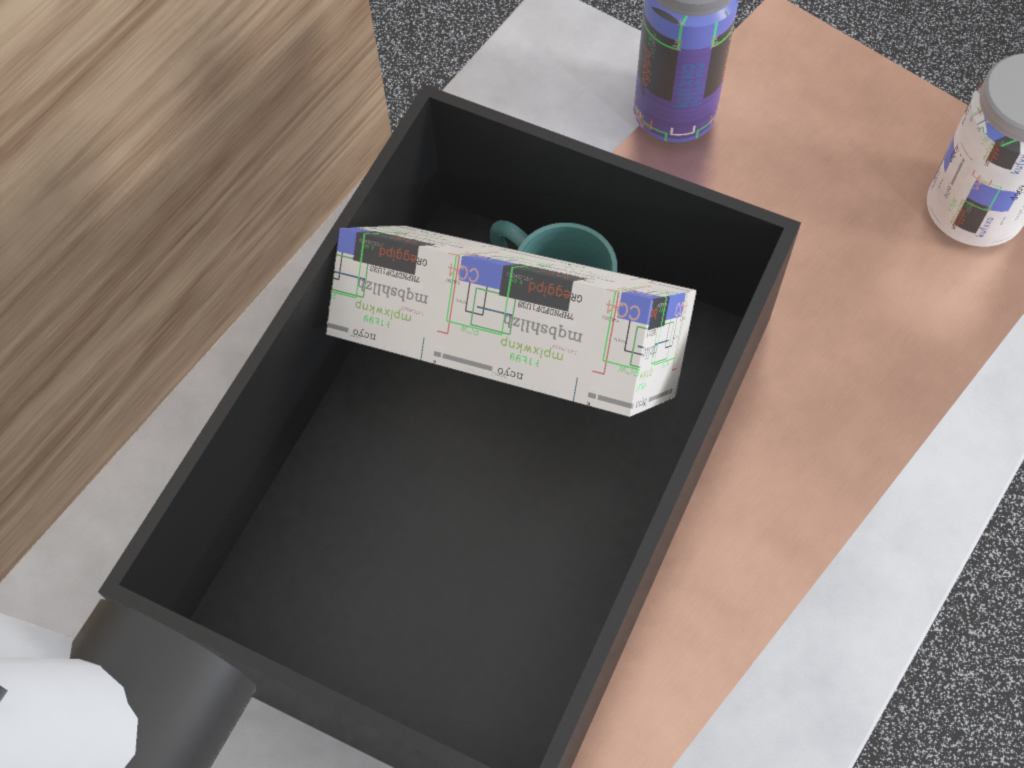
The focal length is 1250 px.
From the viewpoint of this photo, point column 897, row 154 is 93.5 centimeters away.
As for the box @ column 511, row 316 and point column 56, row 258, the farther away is point column 56, row 258.
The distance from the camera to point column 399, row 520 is 81.0 centimeters.
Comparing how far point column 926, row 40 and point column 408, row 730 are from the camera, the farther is point column 926, row 40.
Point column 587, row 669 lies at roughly 64.6 centimeters from the camera.
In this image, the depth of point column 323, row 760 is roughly 74.6 centimeters.
